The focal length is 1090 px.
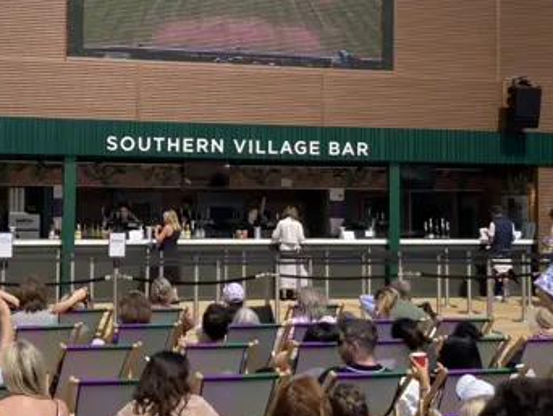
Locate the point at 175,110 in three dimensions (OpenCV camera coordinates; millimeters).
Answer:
(-1799, -1729, 19392)

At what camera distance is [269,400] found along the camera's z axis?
6.21 m

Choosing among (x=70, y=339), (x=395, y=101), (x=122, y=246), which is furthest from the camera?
(x=395, y=101)

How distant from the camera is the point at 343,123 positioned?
20273mm

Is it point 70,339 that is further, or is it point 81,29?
point 81,29

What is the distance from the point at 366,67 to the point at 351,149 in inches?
63.7

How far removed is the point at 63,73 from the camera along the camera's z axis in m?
18.8

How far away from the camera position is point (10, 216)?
18983 millimetres

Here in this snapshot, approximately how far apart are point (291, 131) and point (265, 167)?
983 millimetres

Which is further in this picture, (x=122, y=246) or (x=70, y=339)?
(x=122, y=246)

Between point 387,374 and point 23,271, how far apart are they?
1327cm

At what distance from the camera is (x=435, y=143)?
2071cm

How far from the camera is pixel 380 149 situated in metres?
20.4

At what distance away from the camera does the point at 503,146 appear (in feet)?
69.0

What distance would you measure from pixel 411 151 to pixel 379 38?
223 centimetres

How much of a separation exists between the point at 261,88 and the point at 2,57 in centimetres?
461

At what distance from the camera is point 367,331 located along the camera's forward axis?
646cm

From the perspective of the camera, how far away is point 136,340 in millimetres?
8226

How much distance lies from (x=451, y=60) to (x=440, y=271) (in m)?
4.44

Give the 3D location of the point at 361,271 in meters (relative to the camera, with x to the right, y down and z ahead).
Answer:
(1.56, 1.15, 20.08)

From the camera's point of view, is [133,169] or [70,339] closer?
[70,339]

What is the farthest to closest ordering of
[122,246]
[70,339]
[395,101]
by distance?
[395,101]
[122,246]
[70,339]

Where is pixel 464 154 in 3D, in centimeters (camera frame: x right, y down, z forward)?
(362, -102, 2087)
